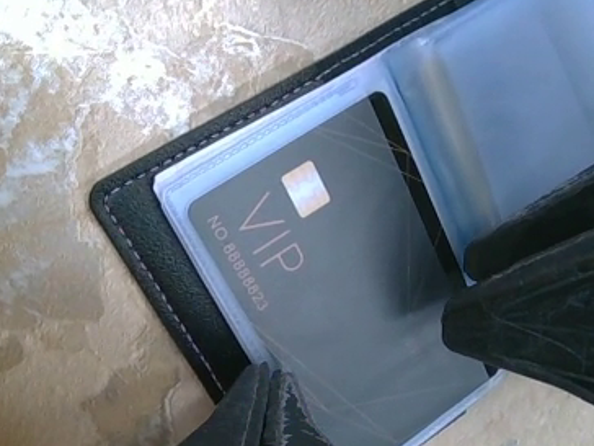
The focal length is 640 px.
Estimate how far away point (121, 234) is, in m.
0.137
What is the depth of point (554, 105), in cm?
16.9
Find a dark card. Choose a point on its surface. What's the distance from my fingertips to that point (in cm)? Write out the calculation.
Where the fingertips would meet: pixel (269, 383), depth ≈ 14.8 cm
Dark card: pixel (323, 239), depth ≈ 15.1 cm
Forward = object depth - fingertip depth = 15.1 - 14.8 = 0.3 cm
Right of the fingertips ≈ 1.3 cm
Down from the fingertips ≈ -3.4 cm
Straight-line distance = √(forward² + right² + down²) = √(0.3² + 1.3² + (-3.4)²) = 3.7 cm
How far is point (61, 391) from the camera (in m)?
0.141
